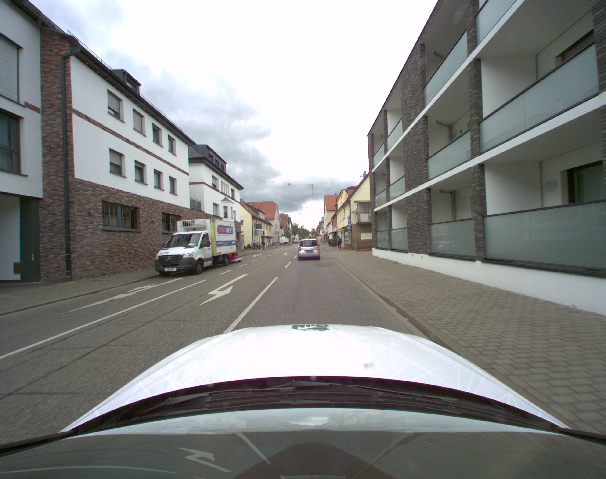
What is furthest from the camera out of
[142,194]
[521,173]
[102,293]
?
[142,194]

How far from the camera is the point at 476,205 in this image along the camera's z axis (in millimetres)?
6405

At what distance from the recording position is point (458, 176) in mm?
7591

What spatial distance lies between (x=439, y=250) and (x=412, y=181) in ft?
11.5

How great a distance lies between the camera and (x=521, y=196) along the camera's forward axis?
632 cm

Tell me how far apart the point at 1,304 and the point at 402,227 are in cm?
1661

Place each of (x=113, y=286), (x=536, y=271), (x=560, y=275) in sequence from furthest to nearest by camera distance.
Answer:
(x=113, y=286) → (x=536, y=271) → (x=560, y=275)

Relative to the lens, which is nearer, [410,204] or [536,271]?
[536,271]

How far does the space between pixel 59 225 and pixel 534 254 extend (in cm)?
1625

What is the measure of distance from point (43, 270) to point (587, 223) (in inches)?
674

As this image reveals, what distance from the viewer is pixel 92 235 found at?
409 inches

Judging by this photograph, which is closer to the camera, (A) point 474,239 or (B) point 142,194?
(A) point 474,239

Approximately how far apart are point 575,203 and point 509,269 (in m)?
1.94

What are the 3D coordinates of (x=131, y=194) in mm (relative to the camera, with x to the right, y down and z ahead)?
(-9890, -2436, 12780)

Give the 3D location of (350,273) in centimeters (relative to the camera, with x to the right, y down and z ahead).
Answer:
(192, 156, 1007)

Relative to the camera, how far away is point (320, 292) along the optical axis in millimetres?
6755

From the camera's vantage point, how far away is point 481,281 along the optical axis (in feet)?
21.0

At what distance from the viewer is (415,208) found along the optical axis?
33.4 ft

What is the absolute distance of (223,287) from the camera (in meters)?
7.99

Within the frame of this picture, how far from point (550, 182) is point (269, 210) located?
66.8m

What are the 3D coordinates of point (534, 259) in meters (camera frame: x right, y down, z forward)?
(4.93, 0.45, 4.91)

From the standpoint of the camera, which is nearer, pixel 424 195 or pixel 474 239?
pixel 474 239

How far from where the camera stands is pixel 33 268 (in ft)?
30.8
